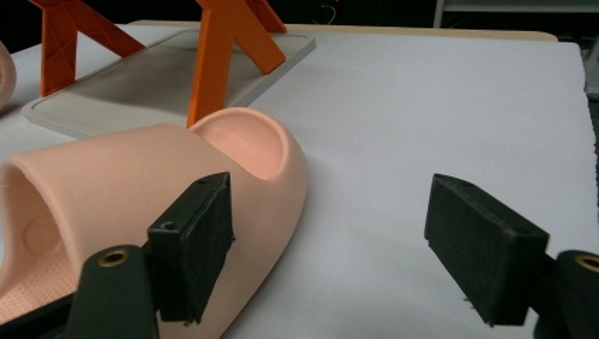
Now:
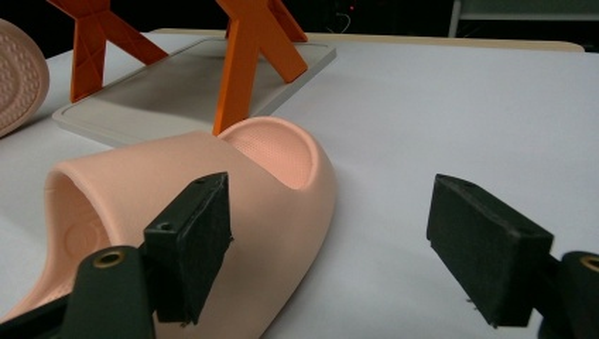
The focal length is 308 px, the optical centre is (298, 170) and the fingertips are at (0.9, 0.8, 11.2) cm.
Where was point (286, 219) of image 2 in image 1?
[254, 209]
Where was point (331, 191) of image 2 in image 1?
[302, 181]
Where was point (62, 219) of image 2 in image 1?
[20, 214]
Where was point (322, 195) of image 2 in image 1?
[293, 185]
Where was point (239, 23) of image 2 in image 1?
[211, 12]
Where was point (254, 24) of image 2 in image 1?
[228, 14]
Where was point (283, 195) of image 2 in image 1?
[251, 185]
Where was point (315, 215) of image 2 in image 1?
[285, 205]
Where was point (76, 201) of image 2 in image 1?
[34, 195]
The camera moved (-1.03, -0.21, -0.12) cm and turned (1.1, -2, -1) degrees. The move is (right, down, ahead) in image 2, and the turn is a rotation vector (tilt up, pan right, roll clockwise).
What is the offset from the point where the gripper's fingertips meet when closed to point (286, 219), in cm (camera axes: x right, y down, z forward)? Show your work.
Same point in image 1: (254, 209)
Lens distortion: small
With the camera's turn undone = (254, 209) rotated by (-1.1, 2, 1) degrees = (264, 214)
Shift in x = 264 - 286 = -22 px
Pixels from centre = 264 - 298 = -34 px
Depth = (focal length × move right - pixels from centre × move ahead) / shift = (308 × (-1.03) - (-34) × (-0.12)) / (-22) = (-317.24 - 4.08) / (-22) = -321.32 / (-22) = 14.6 cm
Right of the camera = (x - centre x) × depth / focal length = (286 - 298) × 14.6 / 308 = -0.6 cm
Down from the camera = (y - centre y) × depth / focal length = (219 - 170) × 14.6 / 308 = 2.3 cm
Offset = (right, down, depth) - fingertips = (-0.6, 2.3, 14.6) - (0.9, 0.8, 11.2) = (-1.5, 1.5, 3.4) cm
If I closed now, would that point be between the fingertips? no
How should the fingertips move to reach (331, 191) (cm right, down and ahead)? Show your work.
Same point in image 1: (302, 181)
Lens distortion: small
With the camera's turn undone = (302, 181) rotated by (-1.1, 2, 1) degrees = (313, 187)
Shift in x = 313 - 331 = -18 px
Pixels from centre = 313 - 298 = 15 px
Depth = (focal length × move right - pixels from centre × move ahead) / shift = (308 × (-1.03) - 15 × (-0.12)) / (-18) = (-317.24 - (-1.8)) / (-18) = -315.44 / (-18) = 17.5 cm
Right of the camera = (x - centre x) × depth / focal length = (331 - 298) × 17.5 / 308 = 1.9 cm
Down from the camera = (y - centre y) × depth / focal length = (191 - 170) × 17.5 / 308 = 1.2 cm
Offset = (right, down, depth) - fingertips = (1.9, 1.2, 17.5) - (0.9, 0.8, 11.2) = (1.0, 0.4, 6.3) cm
If I closed now, would that point be between the fingertips? no
